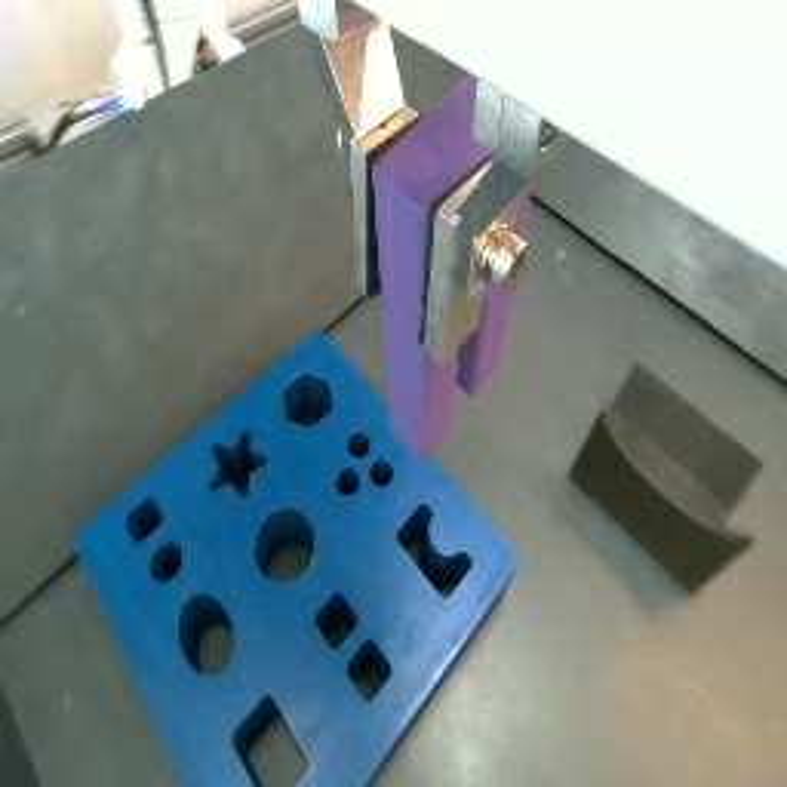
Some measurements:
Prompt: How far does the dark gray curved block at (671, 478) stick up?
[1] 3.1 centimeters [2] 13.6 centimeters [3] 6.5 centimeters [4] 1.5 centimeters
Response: 3

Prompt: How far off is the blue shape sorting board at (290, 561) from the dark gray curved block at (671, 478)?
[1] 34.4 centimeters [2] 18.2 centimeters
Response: 1

